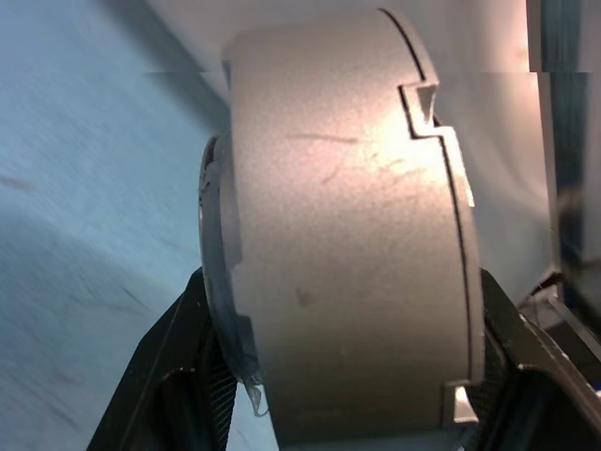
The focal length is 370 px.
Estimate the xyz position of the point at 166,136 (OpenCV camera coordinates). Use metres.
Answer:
(-0.109, -0.076, 0.301)

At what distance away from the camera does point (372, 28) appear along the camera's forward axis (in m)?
0.068

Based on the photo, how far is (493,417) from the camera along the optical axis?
66mm

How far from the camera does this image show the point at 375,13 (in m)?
0.070

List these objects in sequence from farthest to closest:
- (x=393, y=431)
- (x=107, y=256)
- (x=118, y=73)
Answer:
(x=118, y=73), (x=107, y=256), (x=393, y=431)

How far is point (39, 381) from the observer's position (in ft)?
0.391

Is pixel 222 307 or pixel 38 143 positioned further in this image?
pixel 38 143

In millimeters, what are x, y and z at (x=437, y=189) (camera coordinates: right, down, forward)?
(21, -6, 58)

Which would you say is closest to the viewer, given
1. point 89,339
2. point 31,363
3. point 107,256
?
point 31,363

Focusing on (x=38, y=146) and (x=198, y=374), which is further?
(x=38, y=146)

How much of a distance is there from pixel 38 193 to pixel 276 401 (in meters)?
0.158

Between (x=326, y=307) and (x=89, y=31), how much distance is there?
330 millimetres

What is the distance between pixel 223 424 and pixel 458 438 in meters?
0.044

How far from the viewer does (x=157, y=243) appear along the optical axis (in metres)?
0.217

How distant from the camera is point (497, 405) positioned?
0.065 meters

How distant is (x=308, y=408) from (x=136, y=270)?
155mm

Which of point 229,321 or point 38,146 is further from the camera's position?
point 38,146

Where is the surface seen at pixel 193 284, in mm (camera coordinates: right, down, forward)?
(-23, 12, 80)

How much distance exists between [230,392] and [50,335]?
0.301 ft

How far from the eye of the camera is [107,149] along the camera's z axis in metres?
0.224

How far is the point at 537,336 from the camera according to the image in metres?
0.065

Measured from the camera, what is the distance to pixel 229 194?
0.200ft

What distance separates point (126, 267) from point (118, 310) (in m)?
0.027
